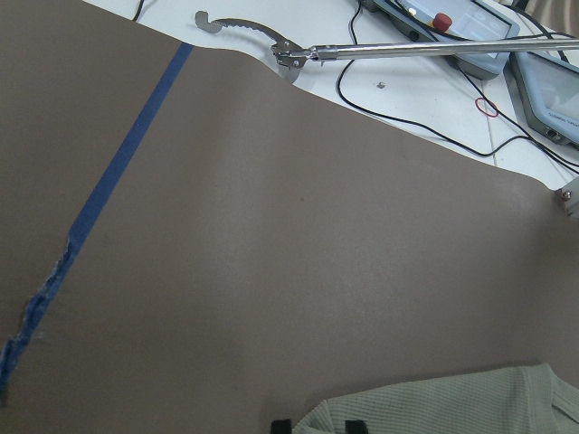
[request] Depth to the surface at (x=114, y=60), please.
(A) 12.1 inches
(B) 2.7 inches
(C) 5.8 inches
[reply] A
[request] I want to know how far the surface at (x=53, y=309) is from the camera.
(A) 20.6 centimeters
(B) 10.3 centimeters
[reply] A
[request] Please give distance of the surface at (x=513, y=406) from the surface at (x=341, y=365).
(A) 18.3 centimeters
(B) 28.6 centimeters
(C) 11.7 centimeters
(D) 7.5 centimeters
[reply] C
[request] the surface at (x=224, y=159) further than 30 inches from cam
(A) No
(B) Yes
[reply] A
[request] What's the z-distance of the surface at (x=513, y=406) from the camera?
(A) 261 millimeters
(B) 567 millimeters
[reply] A
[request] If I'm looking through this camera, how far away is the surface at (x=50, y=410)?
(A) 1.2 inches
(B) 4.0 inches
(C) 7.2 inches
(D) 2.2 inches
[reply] C
